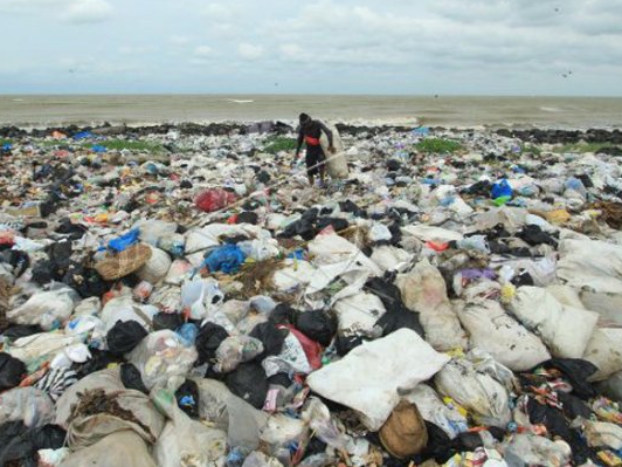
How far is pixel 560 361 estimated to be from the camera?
2977 millimetres

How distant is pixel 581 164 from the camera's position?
9.16 m

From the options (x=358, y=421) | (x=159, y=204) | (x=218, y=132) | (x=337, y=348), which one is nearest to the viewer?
(x=358, y=421)

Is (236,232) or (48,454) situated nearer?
(48,454)

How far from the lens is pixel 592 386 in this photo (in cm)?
289

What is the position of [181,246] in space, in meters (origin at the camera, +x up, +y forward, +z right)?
(-0.13, 4.45, -1.27)

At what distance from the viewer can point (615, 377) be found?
2.94m

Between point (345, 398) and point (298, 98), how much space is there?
6978 centimetres

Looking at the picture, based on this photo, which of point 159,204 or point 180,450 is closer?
point 180,450

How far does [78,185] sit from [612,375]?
25.8 ft

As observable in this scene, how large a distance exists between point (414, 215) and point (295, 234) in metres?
1.72

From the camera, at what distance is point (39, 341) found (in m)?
2.88

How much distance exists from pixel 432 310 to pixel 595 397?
1.07m

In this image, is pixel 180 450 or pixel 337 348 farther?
pixel 337 348

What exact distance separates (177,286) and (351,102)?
185ft

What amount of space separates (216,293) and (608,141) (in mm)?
15647

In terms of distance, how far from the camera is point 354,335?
309 centimetres

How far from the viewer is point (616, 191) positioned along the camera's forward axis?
7180 mm

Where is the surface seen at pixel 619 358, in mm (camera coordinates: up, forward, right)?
(-779, 2970, 1918)

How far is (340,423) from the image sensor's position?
2.52 metres

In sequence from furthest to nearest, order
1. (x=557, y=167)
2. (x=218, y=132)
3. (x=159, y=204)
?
(x=218, y=132) > (x=557, y=167) > (x=159, y=204)

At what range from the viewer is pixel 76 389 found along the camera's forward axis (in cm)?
240

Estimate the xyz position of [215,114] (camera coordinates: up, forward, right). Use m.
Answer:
(8.17, 30.96, -6.55)
